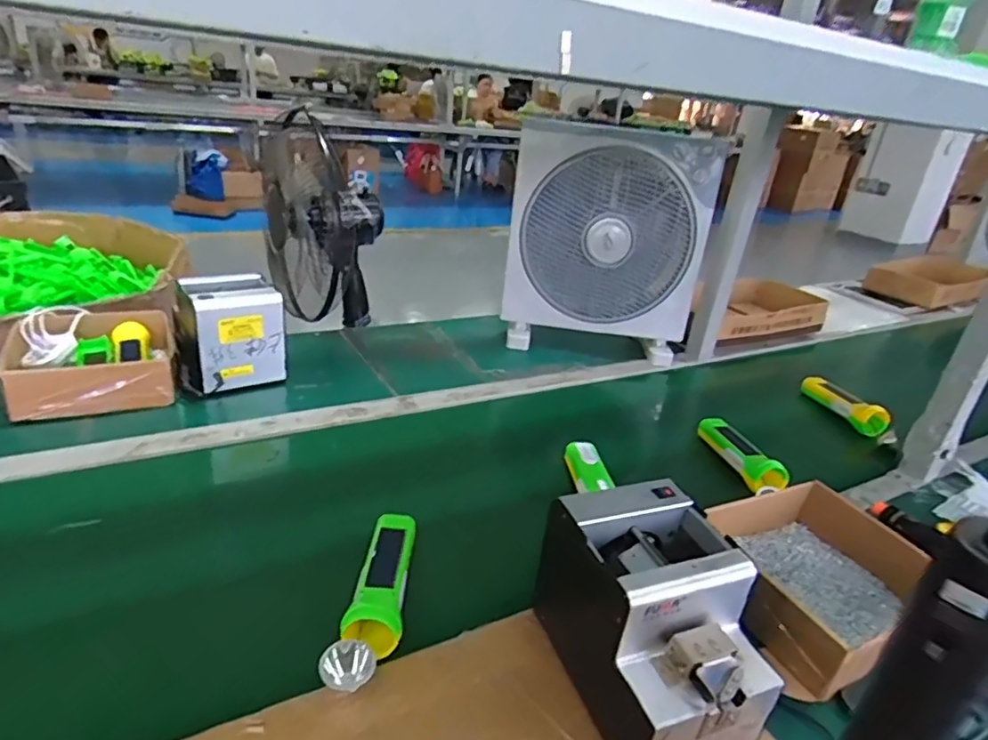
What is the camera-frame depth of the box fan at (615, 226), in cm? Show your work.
Edges: (680, 133), (655, 366)
Real span across the line of sight ≈ 44.2 cm
Span in pixels = √((680 - 655)² + (366 - 133)²) = 234 px
Focal length ≈ 600 px
Depth = focal length × real span / span in pixels = 600 × 44.2 / 234 = 113.3 cm
